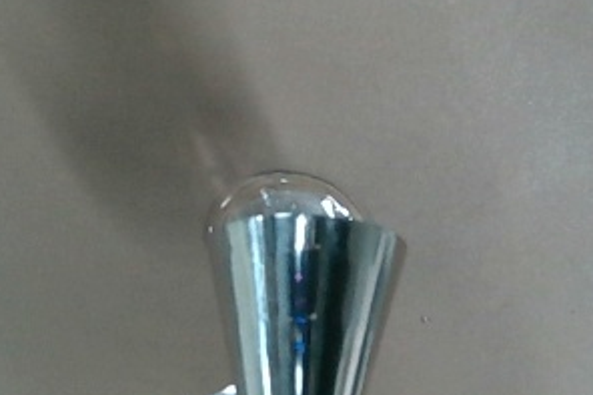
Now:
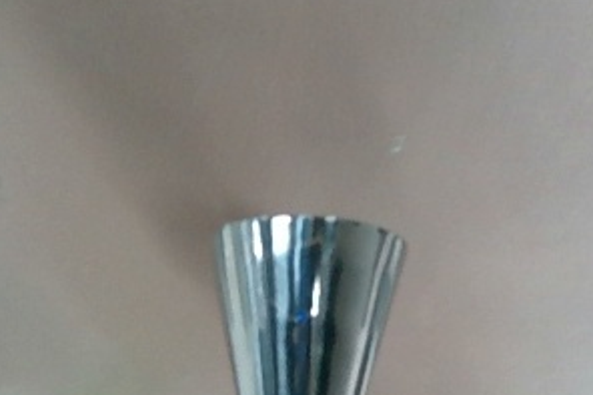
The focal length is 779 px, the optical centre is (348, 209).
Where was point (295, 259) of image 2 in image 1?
moved
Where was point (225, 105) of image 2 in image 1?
out of view
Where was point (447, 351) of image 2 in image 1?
[528, 357]
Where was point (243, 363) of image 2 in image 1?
moved
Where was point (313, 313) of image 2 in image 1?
moved
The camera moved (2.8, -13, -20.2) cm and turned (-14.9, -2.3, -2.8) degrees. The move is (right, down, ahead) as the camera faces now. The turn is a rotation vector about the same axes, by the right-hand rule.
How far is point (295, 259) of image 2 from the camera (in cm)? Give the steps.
Match in image 1: it moved, so can't triangulate
Depth ~ 14.4 cm
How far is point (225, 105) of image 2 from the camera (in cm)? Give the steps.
Match in image 1: out of view, so can't triangulate
Depth ~ 40.9 cm
